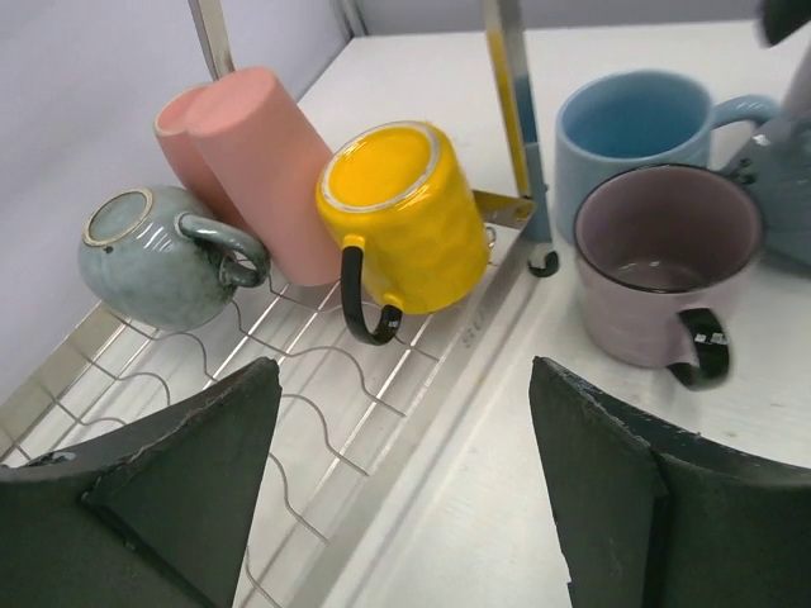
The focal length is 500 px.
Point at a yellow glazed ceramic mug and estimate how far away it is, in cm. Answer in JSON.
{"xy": [395, 199], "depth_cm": 25.2}
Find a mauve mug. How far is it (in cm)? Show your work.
Position in the image: (668, 234)
Edges: (635, 363), (685, 164)
Size in pixels = √((685 - 635)² + (363 - 164)²) = 205 px
True size ≈ 11.6 cm
Depth = focal length · true size / size in pixels = 500 · 11.6 / 205 = 28.3 cm
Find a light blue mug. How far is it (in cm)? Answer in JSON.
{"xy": [626, 120], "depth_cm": 33.6}
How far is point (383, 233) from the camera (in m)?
0.258
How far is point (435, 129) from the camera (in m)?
0.274
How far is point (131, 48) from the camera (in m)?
0.468
